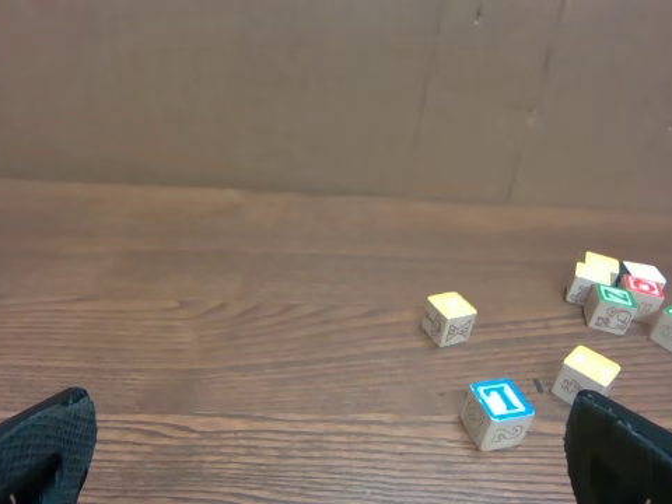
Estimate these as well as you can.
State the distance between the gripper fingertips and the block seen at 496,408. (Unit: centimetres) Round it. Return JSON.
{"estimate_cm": 22}

